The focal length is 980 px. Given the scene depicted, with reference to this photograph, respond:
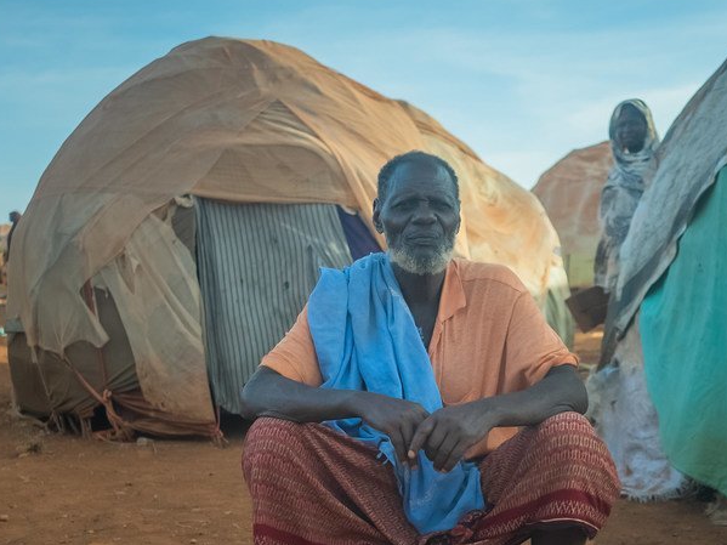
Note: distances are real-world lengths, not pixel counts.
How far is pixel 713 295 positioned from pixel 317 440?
7.80ft

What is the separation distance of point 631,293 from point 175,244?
3048mm

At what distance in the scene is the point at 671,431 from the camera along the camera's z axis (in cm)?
431

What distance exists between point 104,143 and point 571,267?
12993 mm

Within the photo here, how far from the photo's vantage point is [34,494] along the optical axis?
5.05m

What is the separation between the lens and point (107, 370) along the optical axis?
6385 millimetres

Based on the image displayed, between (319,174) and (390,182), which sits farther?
(319,174)

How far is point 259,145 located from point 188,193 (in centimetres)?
62

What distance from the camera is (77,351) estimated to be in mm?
6396

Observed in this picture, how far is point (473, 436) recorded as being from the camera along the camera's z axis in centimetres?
235

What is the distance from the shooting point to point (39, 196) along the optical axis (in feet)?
22.9

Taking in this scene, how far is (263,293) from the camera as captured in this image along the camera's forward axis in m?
6.59

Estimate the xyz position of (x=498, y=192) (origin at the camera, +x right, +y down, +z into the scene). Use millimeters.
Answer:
(1357, -806, 9768)

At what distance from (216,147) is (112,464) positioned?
2234 millimetres

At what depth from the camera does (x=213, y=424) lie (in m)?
6.33

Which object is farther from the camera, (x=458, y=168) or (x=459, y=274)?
(x=458, y=168)

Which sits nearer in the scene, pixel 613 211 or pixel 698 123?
pixel 698 123

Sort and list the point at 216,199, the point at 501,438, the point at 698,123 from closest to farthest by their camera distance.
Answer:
the point at 501,438 < the point at 698,123 < the point at 216,199

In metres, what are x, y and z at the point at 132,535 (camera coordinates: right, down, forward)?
(-0.99, 1.13, 4.23)

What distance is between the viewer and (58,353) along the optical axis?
6409 mm

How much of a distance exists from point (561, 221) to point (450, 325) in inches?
657

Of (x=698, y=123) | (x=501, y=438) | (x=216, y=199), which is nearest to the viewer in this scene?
(x=501, y=438)

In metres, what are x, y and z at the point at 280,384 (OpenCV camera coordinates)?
(-0.21, 0.29, 2.52)
